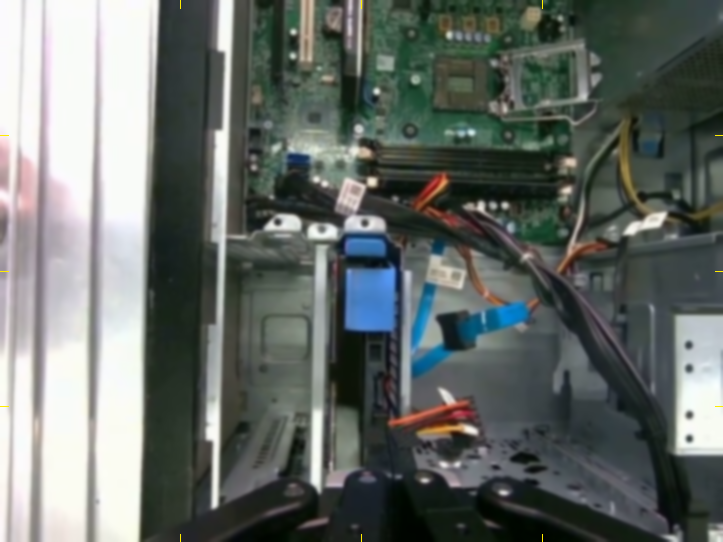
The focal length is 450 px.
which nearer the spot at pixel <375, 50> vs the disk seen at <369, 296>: disk seen at <369, 296>
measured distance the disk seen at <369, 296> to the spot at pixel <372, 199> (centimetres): 8.7
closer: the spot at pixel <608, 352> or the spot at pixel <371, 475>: spot at pixel <371, 475>
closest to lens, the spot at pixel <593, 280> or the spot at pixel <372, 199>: spot at pixel <372, 199>
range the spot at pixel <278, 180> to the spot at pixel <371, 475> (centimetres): 22.0
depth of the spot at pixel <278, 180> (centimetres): 29.6
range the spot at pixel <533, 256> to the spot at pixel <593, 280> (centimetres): 6.7
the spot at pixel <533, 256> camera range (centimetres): 27.6
